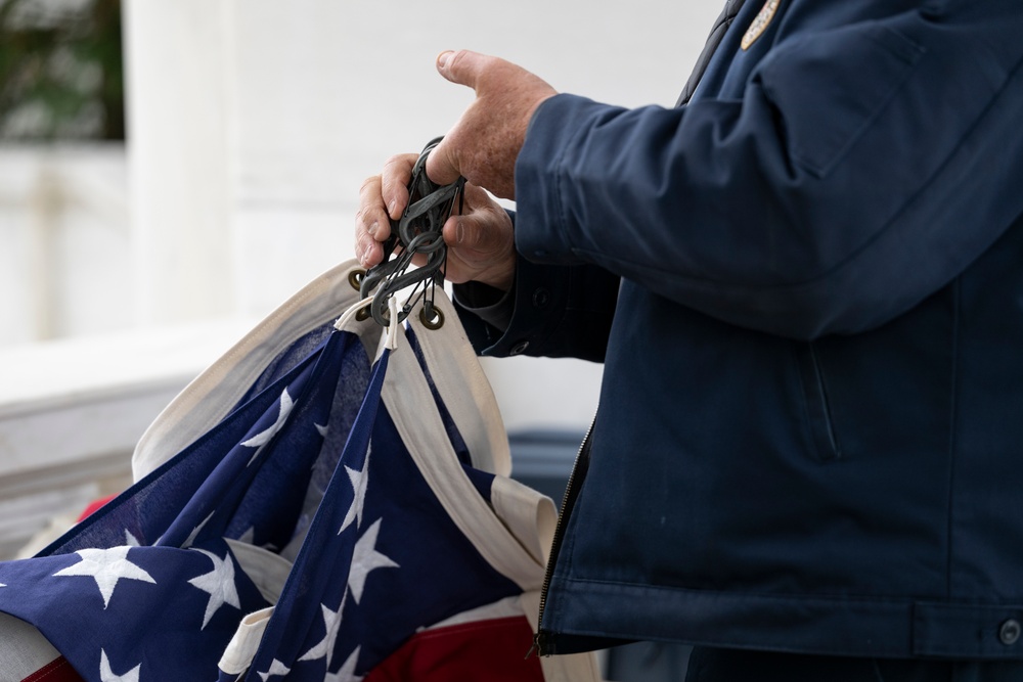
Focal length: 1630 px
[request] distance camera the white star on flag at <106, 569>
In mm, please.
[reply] It's about 1309 millimeters away.
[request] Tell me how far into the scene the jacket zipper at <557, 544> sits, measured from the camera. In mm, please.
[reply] It's 1321 millimeters away.
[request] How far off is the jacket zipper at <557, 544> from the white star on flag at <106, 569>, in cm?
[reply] Just about 36.2 centimeters.
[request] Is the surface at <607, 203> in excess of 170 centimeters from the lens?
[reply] no
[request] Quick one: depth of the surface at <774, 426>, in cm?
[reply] The surface at <774, 426> sits about 121.0 centimeters away.
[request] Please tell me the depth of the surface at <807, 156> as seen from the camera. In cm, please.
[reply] Roughly 111.2 centimeters.
